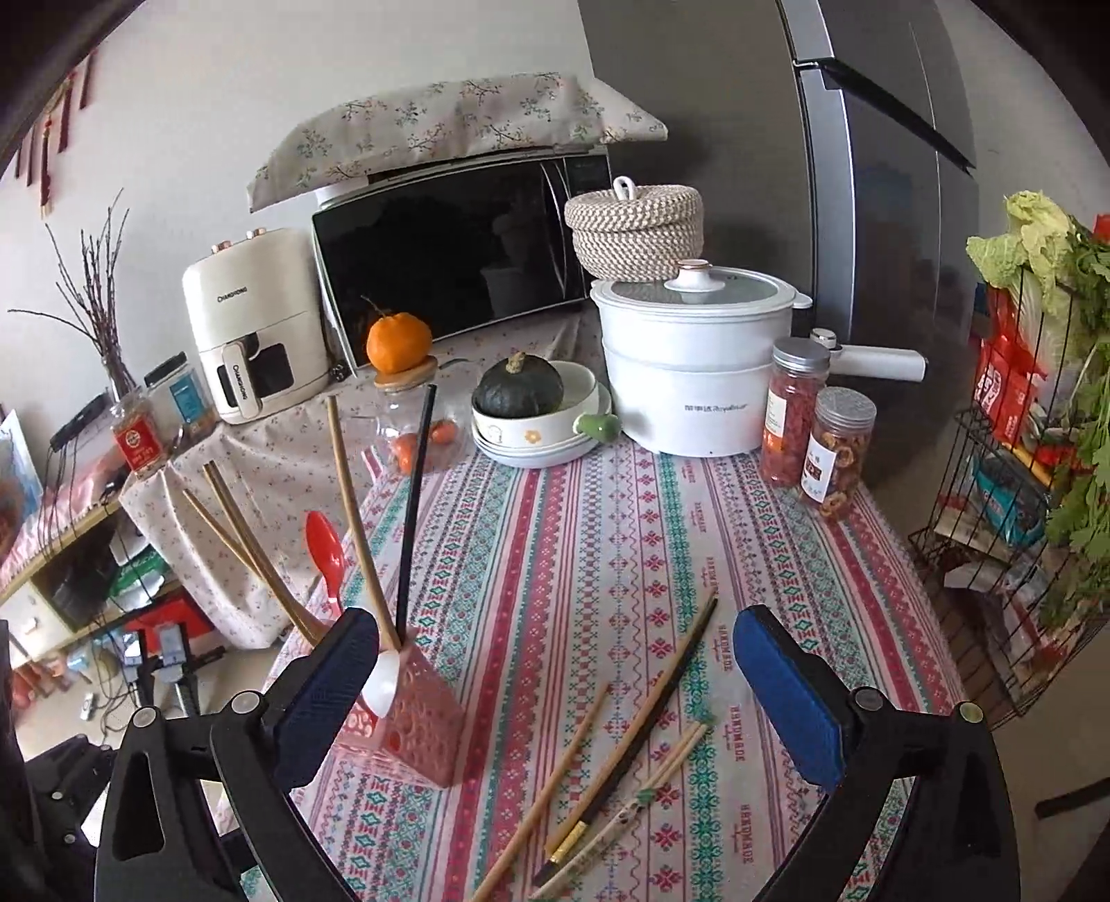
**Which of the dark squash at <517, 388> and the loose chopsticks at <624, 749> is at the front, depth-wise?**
The loose chopsticks is closer to the camera.

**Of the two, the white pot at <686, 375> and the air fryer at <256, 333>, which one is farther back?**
The air fryer, by depth.

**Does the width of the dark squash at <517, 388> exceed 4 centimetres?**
yes

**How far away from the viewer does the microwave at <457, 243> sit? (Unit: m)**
0.513 metres from the camera.

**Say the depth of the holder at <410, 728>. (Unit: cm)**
19.9 centimetres.

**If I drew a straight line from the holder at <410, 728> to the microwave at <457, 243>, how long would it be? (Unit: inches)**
~22.4 inches

